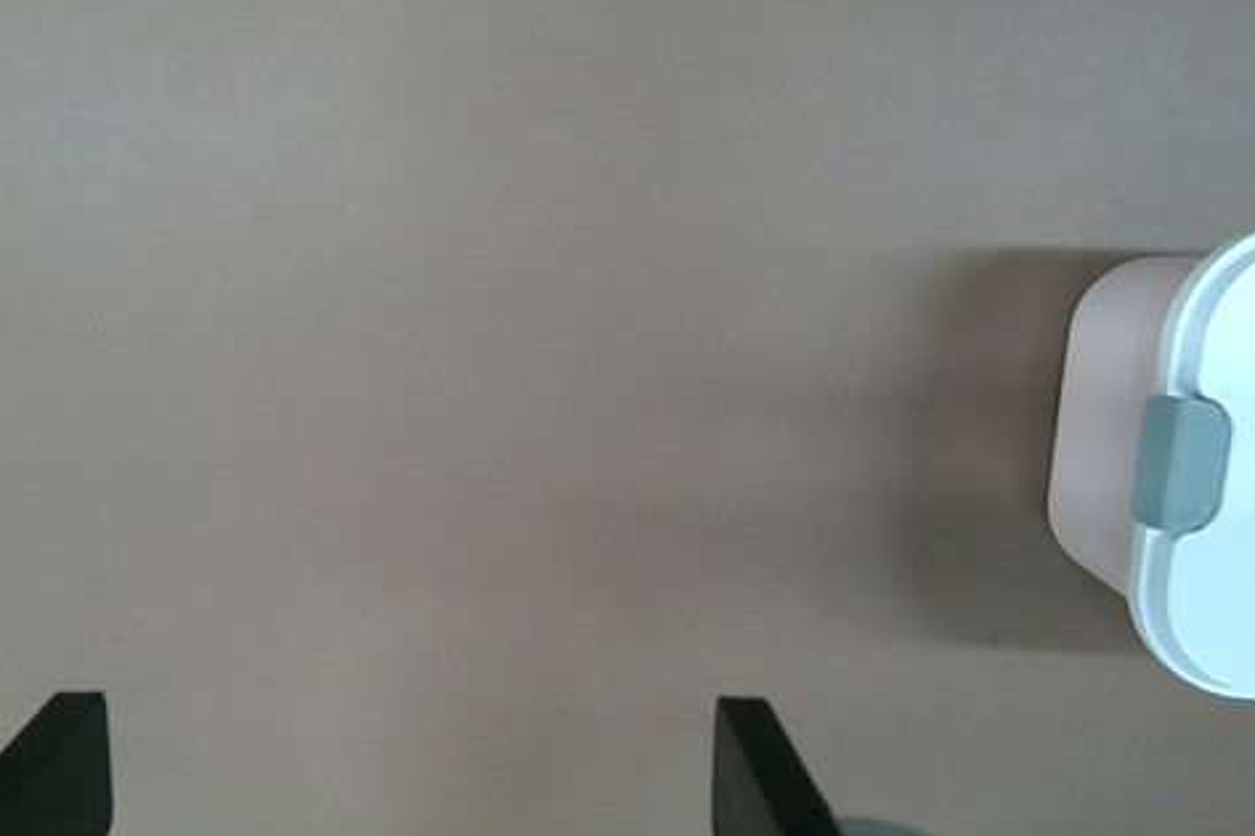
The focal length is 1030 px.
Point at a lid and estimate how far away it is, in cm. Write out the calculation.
Pixel: (1224, 484)
Edge pixels: (1221, 250), (1221, 691)
Size in the image = 691 - 250 = 441 px
Real size ≈ 21.8 cm
Depth = focal length × real size / size in the image = 1030 × 21.8 / 441 = 50.9 cm
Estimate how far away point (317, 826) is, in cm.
69.2
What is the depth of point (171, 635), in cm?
67.5
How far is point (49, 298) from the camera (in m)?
0.65
